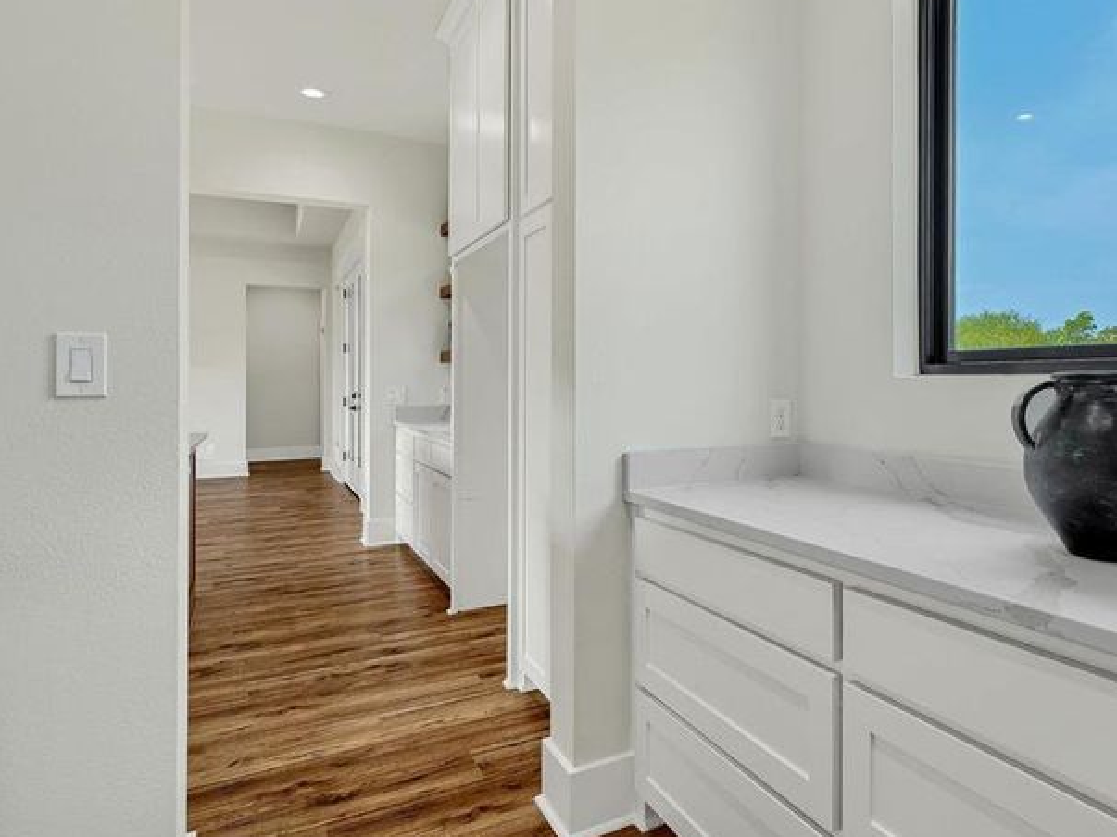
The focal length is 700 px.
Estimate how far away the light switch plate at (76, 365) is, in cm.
131.4
